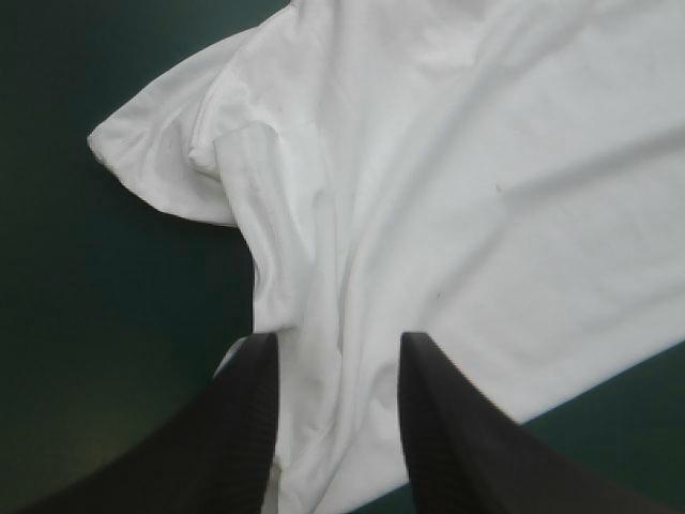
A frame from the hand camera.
<question>Measure the straight-line distance from the sleeve at column 172, row 161 to the surface at column 131, row 343. Measure in centimetres.</question>
<answer>11</answer>
<question>Measure the straight-line distance from the surface at column 401, row 54 to the surface at column 580, row 414. Measure in centimetres.</question>
<answer>25</answer>
<question>Measure the straight-line distance from the surface at column 56, row 27 to the surface at column 443, row 132. Measure in centimetres.</question>
<answer>25</answer>
<question>Measure the straight-line distance from the surface at column 61, row 120 to the surface at column 178, row 88. Measure in centimetres.</question>
<answer>7</answer>
<question>depth of the sleeve at column 172, row 161
Measure in centimetres.</question>
<answer>32</answer>
